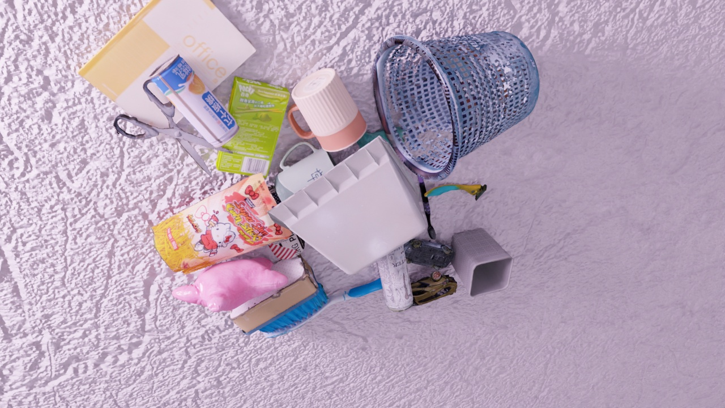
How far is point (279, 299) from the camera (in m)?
0.960
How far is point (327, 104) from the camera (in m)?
0.788
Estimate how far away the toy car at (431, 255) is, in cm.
108.7
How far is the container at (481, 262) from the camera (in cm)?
108.7
